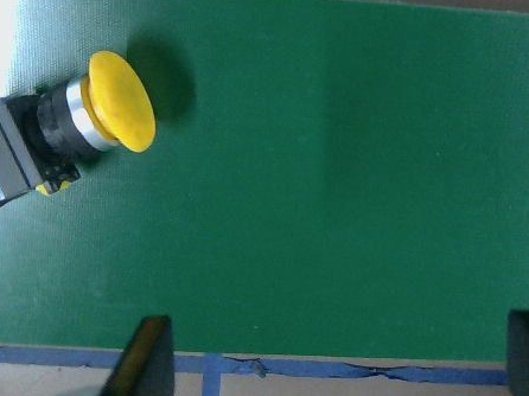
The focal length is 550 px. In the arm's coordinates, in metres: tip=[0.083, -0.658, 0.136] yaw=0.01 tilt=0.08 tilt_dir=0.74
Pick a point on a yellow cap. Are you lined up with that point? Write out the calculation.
Yellow cap: at (120, 101)
Where the gripper would land: (314, 254)
Offset right in the picture: about -0.070 m
Offset up in the picture: about 0.066 m
Picture right, in the arm's axes = (cos(yaw), sin(yaw)) = (cos(0.01), sin(0.01)) = (1.000, 0.010)
Picture up, in the arm's axes = (-sin(yaw), cos(yaw)) = (-0.010, 1.000)
Move = offset right * picture right + offset up * picture up = -0.070 * (1.000, 0.010) + 0.066 * (-0.010, 1.000) = (-0.071, 0.065) m
New position = tip + move = (0.083, -0.658) + (-0.071, 0.065) = (0.012, -0.593) m
Distance to move = sqrt((-0.071)^2 + 0.065^2) = 0.096 m
Lined up (within 0.02 m)? 0.096 >= 0.02, so no
